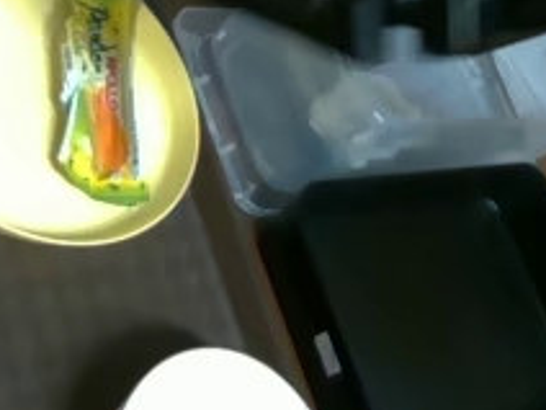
[request] Measure how far point <70, 225> and the white scrap at <356, 109> are from each other.
A. 114 mm B. 161 mm
[reply] B.
[request] Report the depth value at the white scrap at <356, 109>.
A. 453 mm B. 140 mm C. 252 mm
[reply] A.
[request] Compare point <498, 333> with point <513, 63>: which one is closer to the camera?
A. point <513, 63> B. point <498, 333>
[reply] B.
[request] Please tell me the depth of point <379, 161> as seen from the camera.
A. 2335 mm B. 233 mm C. 502 mm D. 1083 mm
[reply] C.
[request] Does point <500, 194> or point <70, 225> sit farther from the camera?
A. point <70, 225> B. point <500, 194>
[reply] B.
[request] At what distance from the camera does point <155, 104> appear?
A. 204 mm B. 468 mm C. 309 mm D. 708 mm
[reply] B.
